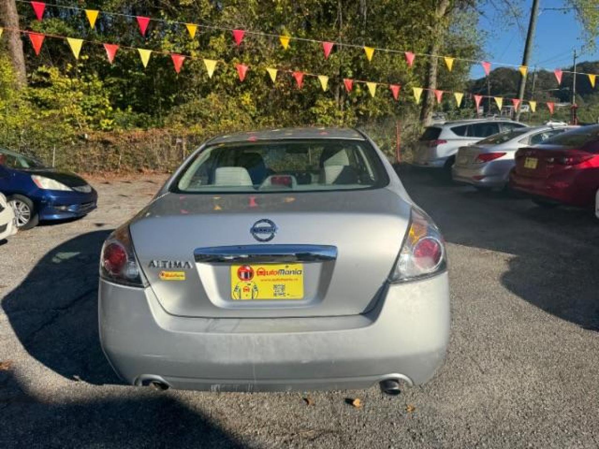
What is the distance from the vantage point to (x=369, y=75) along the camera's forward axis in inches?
641

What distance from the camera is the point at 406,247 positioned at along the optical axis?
2199 millimetres

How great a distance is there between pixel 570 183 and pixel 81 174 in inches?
479

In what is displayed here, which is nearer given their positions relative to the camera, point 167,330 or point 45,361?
point 167,330

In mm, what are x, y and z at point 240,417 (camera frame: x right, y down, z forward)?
(-314, 1031, 2566)

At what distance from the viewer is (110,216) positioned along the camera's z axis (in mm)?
8227

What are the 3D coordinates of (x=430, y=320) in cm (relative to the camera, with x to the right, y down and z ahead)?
(60, 44, 219)

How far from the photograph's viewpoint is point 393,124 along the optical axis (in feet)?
49.9

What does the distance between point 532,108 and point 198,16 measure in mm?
11308

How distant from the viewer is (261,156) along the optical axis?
3.57 m

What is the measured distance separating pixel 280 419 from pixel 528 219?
611 centimetres

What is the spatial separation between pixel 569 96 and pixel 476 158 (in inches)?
1450

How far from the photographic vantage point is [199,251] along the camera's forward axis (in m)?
2.14

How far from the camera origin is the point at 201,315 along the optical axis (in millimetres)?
2201

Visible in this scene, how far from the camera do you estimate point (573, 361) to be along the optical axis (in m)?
3.06

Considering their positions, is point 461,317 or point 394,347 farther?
point 461,317

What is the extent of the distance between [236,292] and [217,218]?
348 mm

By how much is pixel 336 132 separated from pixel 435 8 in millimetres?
14746

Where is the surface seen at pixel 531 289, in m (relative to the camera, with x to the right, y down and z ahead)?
(2.11, 0.59, 4.38)

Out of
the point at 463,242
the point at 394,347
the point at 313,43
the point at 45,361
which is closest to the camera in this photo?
the point at 394,347

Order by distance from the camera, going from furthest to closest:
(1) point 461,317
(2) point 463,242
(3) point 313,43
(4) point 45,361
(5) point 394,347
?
1. (3) point 313,43
2. (2) point 463,242
3. (1) point 461,317
4. (4) point 45,361
5. (5) point 394,347

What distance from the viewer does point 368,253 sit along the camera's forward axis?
84.5 inches

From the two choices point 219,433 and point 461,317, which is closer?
point 219,433
